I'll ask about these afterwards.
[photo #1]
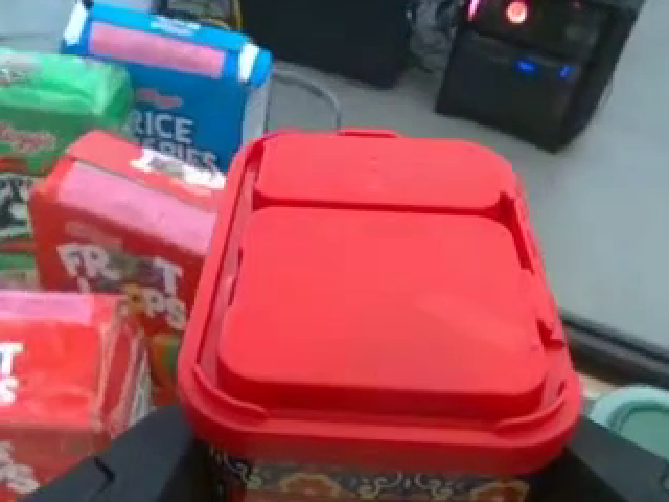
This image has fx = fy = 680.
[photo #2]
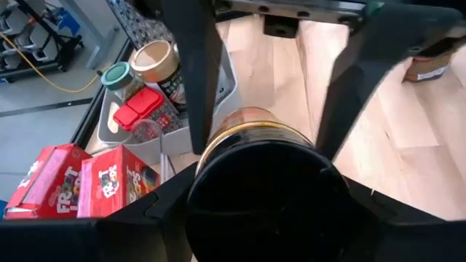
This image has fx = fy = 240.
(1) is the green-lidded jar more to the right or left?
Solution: Left
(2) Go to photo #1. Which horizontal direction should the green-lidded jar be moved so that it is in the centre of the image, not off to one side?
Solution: Left
